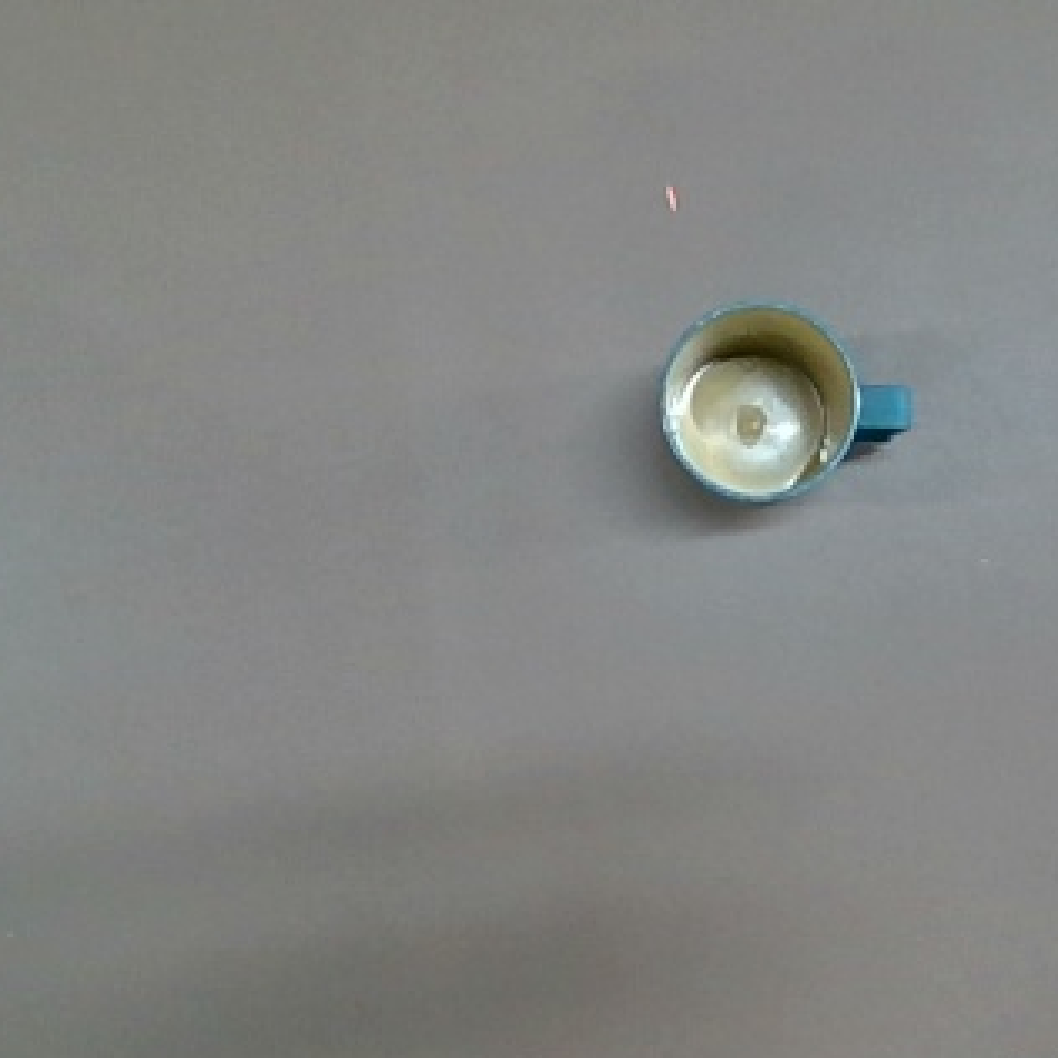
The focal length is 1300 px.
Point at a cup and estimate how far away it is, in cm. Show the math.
Pixel: (765, 406)
Edges: (674, 454), (845, 349)
Apparent size = sqrt((845 - 674)^2 + (454 - 349)^2) = 201 px
Physical size ≈ 9.1 cm
Depth = focal length * physical size / apparent size = 1300 * 9.1 / 201 = 58.9 cm
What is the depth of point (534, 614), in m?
0.632
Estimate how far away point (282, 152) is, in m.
0.627
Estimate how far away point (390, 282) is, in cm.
62.8
